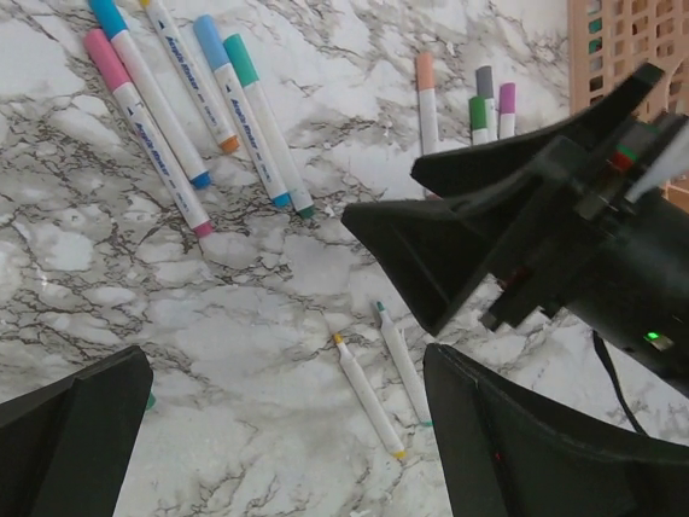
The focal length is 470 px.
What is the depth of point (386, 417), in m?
0.353
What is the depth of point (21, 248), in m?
0.239
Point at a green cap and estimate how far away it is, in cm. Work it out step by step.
Position in the image: (235, 47)
Endpoints: (229, 36), (251, 82)
Apparent size = sqrt((251 - 229)^2 + (82 - 36)^2) = 51 px
Physical size: about 3.0 cm
Depth = focal length * physical size / apparent size = 470 * 3.0 / 51 = 27.6 cm
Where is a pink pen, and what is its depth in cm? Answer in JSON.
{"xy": [99, 47], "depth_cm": 25.3}
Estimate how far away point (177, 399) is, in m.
0.280
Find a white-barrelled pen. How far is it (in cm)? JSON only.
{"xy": [350, 367], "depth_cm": 33.9}
